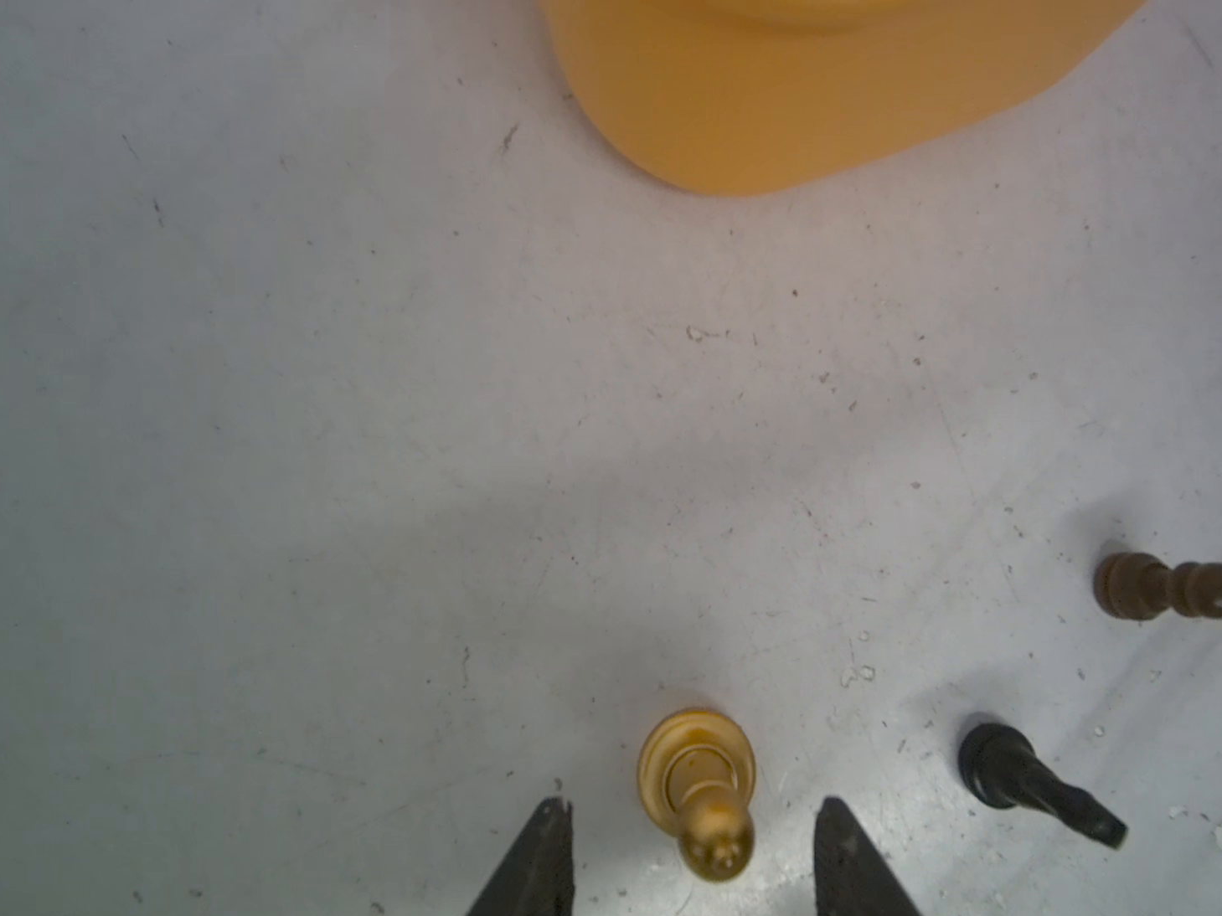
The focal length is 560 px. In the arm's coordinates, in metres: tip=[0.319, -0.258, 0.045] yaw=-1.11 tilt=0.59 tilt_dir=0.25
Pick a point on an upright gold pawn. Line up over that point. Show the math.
Upright gold pawn: pixel (697, 771)
Spot straight below the gripper: (681, 824)
Error right in the picture ≈ 0.005 m
Error up in the picture ≈ 0.003 m
Picture right, in the arm's axes = (cos(yaw), sin(yaw)) = (cos(-1.11), sin(-1.11)) = (0.445, -0.896)
Picture up, in the arm's axes = (-sin(yaw), cos(yaw)) = (0.896, 0.445)
Move = error right * picture right + error up * picture up = 0.005 * (0.445, -0.896) + 0.003 * (0.896, 0.445) = (0.005, -0.003) m
Target = tip + move = (0.319, -0.258) + (0.005, -0.003) = (0.324, -0.261) m
Length of the move = sqrt(0.005^2 + (-0.003)^2) = 0.006 m
Lined up before the move (within 0.02 m)? 0.006 < 0.02, so yes
